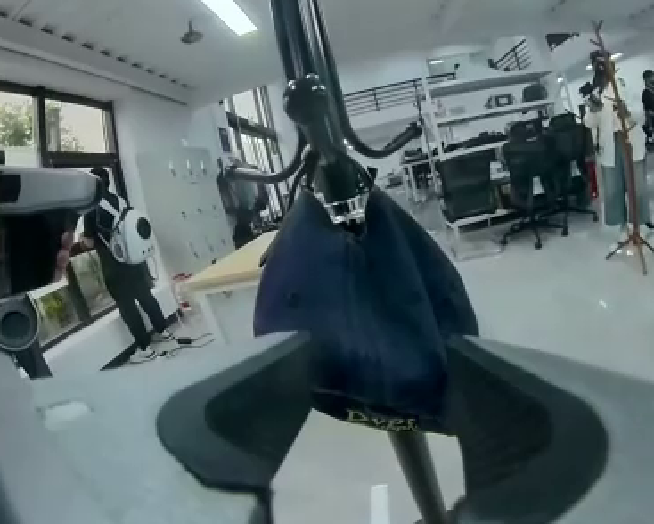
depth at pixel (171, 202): 2.67m
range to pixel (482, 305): 1.61m
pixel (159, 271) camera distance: 2.80m
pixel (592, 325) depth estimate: 1.01m
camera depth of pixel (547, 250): 1.85m
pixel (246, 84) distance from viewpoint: 3.16m
